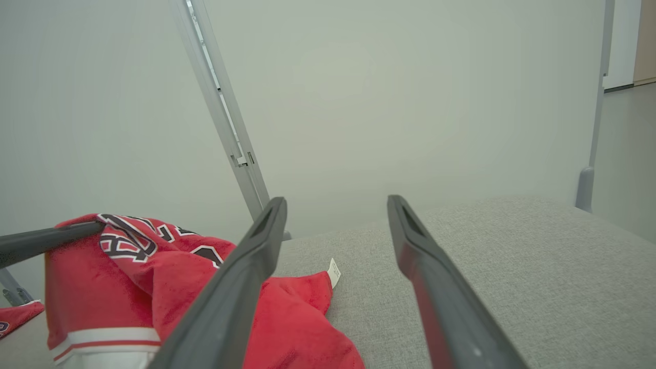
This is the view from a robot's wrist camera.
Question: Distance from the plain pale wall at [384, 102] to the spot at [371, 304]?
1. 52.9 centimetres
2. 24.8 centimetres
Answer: 1

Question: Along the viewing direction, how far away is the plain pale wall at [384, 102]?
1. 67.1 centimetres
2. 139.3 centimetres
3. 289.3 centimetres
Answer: 1

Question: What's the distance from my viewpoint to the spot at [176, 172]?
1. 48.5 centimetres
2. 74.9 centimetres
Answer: 2

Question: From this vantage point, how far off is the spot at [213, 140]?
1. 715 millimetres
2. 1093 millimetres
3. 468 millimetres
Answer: 1

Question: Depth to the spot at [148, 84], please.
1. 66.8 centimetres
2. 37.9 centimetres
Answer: 1

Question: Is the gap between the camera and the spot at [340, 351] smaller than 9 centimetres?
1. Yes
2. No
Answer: 2

